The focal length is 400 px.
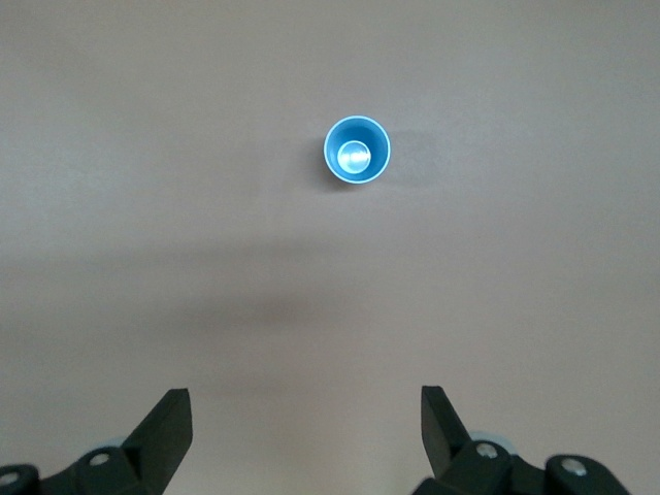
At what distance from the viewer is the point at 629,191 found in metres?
0.571

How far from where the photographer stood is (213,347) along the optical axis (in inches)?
24.72

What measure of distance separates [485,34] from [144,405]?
763 mm

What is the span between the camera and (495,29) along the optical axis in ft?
1.786

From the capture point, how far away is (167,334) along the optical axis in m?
0.627

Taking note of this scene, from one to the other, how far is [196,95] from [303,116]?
0.517 feet

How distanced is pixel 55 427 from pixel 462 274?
70.8cm

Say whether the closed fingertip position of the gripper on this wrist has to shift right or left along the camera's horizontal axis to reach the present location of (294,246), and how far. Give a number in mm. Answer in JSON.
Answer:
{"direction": "left", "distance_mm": 47}

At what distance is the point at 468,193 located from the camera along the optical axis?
1.902 ft

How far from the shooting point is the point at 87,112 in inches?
22.87

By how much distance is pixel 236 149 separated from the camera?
58.2cm

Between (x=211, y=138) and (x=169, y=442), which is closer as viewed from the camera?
(x=169, y=442)

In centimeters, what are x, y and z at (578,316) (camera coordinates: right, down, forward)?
(37.3, 10.2, 60.1)

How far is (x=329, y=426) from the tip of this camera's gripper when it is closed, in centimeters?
52.9

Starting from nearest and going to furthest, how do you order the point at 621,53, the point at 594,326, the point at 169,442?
the point at 169,442
the point at 621,53
the point at 594,326

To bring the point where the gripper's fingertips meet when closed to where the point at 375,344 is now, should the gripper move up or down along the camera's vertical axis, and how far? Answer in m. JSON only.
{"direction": "down", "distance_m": 0.089}

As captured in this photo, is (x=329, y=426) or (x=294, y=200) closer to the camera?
(x=294, y=200)

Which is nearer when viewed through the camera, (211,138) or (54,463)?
(211,138)

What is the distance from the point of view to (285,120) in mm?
574

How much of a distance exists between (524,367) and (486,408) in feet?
0.291

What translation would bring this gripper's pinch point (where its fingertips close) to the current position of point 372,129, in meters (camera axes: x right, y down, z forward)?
(0.062, -0.212, 0.344)

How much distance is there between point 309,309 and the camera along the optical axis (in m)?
0.614

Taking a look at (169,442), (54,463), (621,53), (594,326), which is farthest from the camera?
(54,463)

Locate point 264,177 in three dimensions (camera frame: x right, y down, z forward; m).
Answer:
(-0.100, -0.105, 0.587)

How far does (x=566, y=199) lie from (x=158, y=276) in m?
0.621

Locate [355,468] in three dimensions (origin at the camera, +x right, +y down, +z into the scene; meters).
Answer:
(0.037, 0.362, 0.653)

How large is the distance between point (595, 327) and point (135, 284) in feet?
2.330
